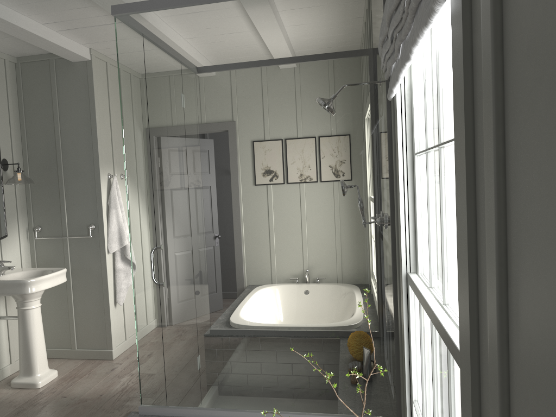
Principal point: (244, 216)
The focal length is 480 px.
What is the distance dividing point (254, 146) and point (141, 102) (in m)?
0.56

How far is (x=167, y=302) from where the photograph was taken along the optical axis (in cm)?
223

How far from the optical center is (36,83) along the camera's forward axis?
14.2ft

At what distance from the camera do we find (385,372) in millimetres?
2044

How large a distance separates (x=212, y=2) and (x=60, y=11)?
1.74 metres

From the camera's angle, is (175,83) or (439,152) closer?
(439,152)

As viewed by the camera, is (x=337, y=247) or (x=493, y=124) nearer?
(x=493, y=124)

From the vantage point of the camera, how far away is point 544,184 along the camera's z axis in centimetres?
49

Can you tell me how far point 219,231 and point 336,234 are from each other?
519 millimetres

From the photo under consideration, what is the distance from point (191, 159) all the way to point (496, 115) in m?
1.65

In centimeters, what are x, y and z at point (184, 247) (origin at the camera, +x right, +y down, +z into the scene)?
(-27, 15, 219)

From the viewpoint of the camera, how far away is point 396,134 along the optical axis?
1.75 m

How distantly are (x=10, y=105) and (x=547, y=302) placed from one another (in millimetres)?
4570

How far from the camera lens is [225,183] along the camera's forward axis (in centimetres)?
213

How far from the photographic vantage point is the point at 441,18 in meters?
1.18

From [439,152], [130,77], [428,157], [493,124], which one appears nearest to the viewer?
[493,124]

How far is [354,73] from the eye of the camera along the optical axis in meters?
1.98

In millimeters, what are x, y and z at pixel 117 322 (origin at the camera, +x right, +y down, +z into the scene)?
(-1189, 1000, 4493)

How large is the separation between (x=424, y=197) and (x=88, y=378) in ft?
11.0

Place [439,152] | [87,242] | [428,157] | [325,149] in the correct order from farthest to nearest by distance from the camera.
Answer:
[87,242] > [325,149] > [428,157] > [439,152]

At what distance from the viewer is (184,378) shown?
224cm

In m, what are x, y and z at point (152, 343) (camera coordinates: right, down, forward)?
(-0.43, 0.60, 2.26)

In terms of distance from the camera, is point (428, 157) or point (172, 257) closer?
point (428, 157)
